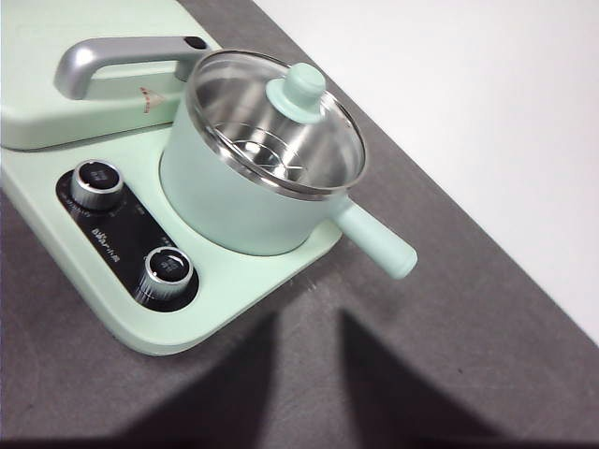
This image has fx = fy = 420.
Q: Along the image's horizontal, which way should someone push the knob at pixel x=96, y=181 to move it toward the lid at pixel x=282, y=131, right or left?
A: right
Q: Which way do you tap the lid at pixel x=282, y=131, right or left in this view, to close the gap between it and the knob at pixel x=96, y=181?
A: left
